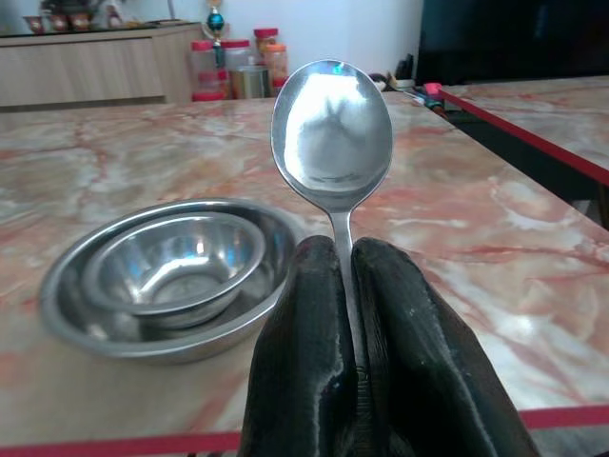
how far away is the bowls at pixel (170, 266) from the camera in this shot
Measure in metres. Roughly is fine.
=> 0.28 metres.
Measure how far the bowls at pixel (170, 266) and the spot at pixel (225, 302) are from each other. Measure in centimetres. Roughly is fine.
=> 8 centimetres.
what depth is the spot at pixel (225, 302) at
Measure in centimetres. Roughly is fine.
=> 23 centimetres.
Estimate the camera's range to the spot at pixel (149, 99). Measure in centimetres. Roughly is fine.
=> 103 centimetres.
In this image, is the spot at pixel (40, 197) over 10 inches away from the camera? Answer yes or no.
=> Yes.
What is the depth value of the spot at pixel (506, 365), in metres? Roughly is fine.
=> 0.22 metres.
